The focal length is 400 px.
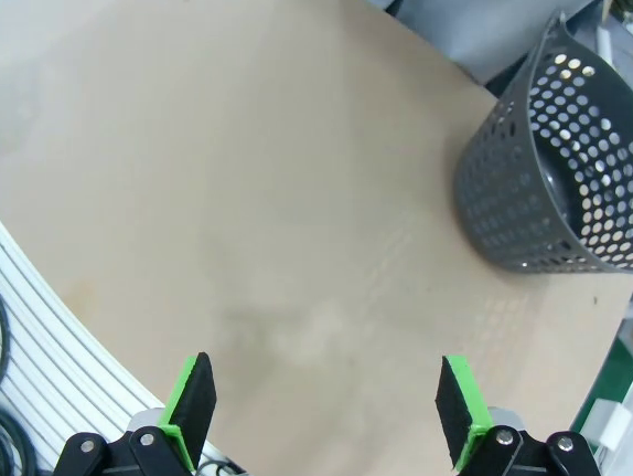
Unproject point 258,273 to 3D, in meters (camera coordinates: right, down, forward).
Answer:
(-0.063, 0.038, 0.429)

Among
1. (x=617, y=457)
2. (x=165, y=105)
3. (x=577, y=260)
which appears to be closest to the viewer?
(x=577, y=260)

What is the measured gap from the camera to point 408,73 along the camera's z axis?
514 millimetres

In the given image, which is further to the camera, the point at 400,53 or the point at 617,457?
the point at 617,457

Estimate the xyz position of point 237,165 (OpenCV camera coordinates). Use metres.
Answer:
(-0.092, -0.085, 0.452)

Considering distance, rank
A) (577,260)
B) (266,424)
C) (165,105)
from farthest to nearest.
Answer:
(165,105), (266,424), (577,260)

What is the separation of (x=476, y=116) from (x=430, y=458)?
0.454 metres

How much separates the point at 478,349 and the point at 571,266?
16.4cm

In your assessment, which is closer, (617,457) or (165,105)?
(165,105)

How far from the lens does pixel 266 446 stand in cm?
38.8

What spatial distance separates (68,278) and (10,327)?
0.813 ft

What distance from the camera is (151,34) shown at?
48.0 centimetres

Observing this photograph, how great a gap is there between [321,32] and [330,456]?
0.542 metres

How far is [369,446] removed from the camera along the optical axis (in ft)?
1.318

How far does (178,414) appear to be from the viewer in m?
0.106

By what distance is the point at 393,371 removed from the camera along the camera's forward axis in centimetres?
42.3

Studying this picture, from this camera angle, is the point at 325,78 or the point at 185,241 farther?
the point at 325,78

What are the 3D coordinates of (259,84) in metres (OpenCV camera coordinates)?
(-0.073, -0.195, 0.480)

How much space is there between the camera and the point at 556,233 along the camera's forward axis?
29.5cm

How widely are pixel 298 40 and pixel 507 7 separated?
0.933 feet

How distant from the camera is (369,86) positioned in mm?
499

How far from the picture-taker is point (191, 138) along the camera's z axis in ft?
1.485

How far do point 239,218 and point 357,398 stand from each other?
238 millimetres
